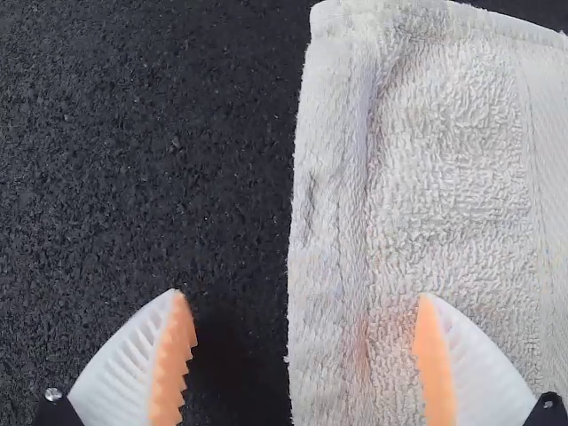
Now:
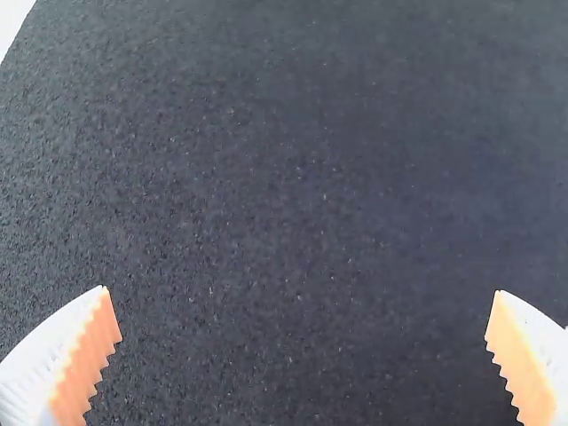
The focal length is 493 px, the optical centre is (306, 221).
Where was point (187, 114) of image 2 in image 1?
[89, 164]
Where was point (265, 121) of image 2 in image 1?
[255, 157]
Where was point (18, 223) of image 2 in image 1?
out of view
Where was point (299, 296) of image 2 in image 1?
out of view
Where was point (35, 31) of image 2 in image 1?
out of view
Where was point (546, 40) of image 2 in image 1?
out of view
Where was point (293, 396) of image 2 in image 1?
out of view
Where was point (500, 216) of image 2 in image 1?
out of view
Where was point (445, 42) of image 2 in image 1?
out of view
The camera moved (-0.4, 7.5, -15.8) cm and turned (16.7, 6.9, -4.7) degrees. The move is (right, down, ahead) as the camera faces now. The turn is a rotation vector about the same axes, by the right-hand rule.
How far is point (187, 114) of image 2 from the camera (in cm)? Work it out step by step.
Match in image 1: (89, 164)
Lens distortion: too large to triangulate
Depth by eye ≈ 27.0 cm
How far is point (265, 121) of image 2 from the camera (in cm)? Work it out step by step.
Match in image 1: (255, 157)
Lens distortion: small
With the camera's turn undone = (255, 157) rotated by (-16.7, -6.9, 4.7) degrees = (193, 295)
Shift in y = 295 - 121 = 174 px
Pixels from centre = 295 - 221 = 74 px
Depth = (focal length × move down - pixels from centre × move ahead) / shift = (493 × 7.5 - 74 × (-15.8)) / 174 = (3697.5 - (-1169.2)) / 174 = 4866.7 / 174 = 28.0 cm
